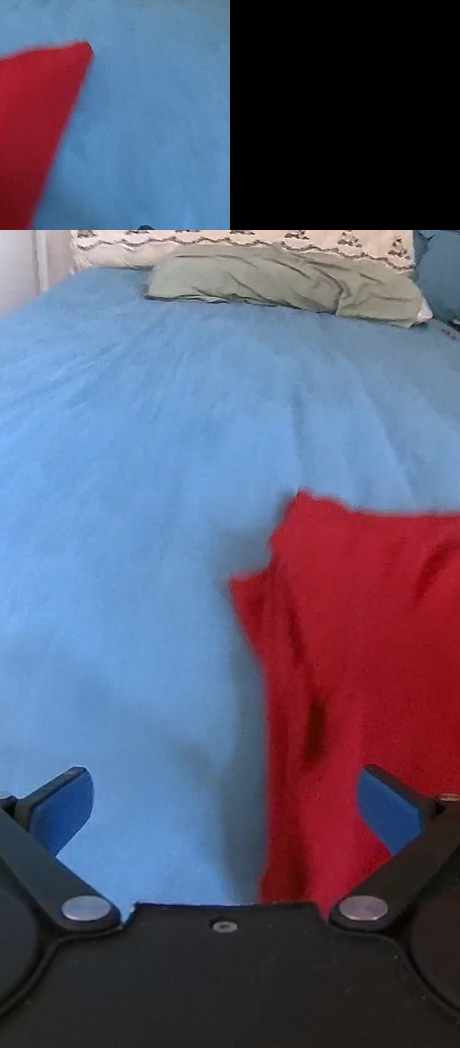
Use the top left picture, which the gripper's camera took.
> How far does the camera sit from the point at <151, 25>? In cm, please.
44.1 centimeters
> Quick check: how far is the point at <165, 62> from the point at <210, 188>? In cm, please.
17.7 centimeters
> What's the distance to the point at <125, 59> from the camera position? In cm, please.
35.9 centimeters
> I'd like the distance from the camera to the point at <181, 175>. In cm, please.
22.5 centimeters
